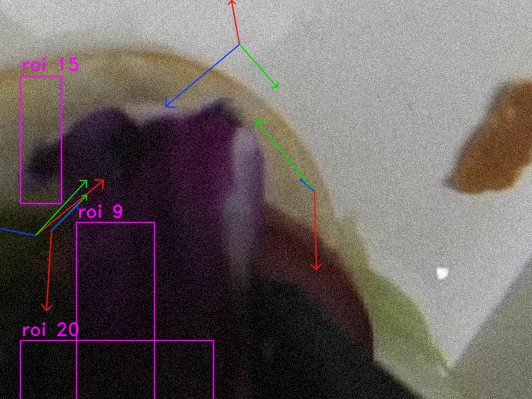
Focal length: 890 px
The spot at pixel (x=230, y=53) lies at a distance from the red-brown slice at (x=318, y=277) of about 0.043 metres.
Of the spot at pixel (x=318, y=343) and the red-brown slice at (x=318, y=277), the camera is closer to the spot at pixel (x=318, y=343).
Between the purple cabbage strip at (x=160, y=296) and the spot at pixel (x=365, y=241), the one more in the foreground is the purple cabbage strip at (x=160, y=296).
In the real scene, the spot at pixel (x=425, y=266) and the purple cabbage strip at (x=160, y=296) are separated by 0.080 metres, point to point.
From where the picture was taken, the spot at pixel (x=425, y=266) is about 0.176 metres away.
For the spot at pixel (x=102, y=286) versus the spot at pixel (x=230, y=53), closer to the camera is the spot at pixel (x=102, y=286).
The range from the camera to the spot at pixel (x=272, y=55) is 0.150 metres.
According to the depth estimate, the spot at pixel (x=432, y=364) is 0.163 metres from the camera.
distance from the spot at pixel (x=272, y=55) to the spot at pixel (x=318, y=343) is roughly 0.064 metres
